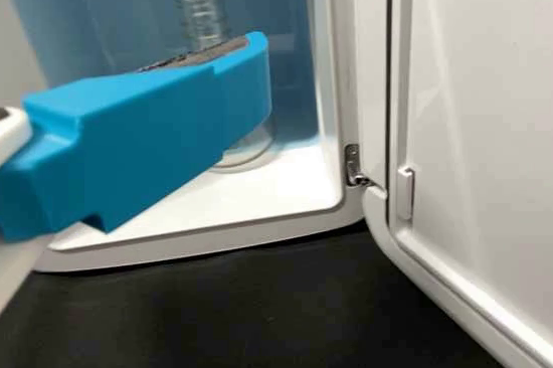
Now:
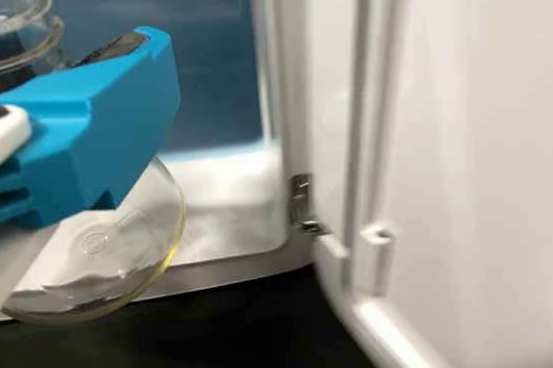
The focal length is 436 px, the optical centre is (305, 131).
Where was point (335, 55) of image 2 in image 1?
[372, 54]
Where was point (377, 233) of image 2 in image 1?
[405, 170]
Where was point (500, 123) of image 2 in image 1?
[466, 77]
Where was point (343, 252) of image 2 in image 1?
[385, 194]
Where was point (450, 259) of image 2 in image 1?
[452, 174]
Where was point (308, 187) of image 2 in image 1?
[357, 154]
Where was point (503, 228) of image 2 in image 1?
[476, 141]
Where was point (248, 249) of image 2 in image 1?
[315, 207]
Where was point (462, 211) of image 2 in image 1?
[454, 138]
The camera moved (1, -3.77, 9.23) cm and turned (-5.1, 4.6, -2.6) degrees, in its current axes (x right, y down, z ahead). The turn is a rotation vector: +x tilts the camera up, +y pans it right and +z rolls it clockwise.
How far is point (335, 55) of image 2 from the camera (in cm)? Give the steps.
In image 1: (372, 54)
Lens distortion: small
With the camera's turn undone = (372, 54) rotated by (5.1, -4.6, 2.6) degrees = (342, 17)
Shift in y = 17 - 55 = -38 px
Pixels from centre = 17 - 131 = -114 px
Depth = (focal length × move down - pixels from centre × move ahead) / shift = (436 × (-3.77) - (-114) × 9.23) / (-38) = (-1643.72 - (-1052.22)) / (-38) = -591.5 / (-38) = 15.6 cm
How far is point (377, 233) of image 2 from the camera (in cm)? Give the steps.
In image 1: (405, 170)
Lens distortion: small
With the camera's turn undone = (405, 170) rotated by (5.1, -4.6, 2.6) degrees = (367, 134)
Shift in y = 134 - 233 = -99 px
Pixels from centre = 134 - 131 = 3 px
Depth = (focal length × move down - pixels from centre × move ahead) / shift = (436 × (-3.77) - 3 × 9.23) / (-99) = (-1643.72 - 27.69) / (-99) = -1671.41 / (-99) = 16.9 cm
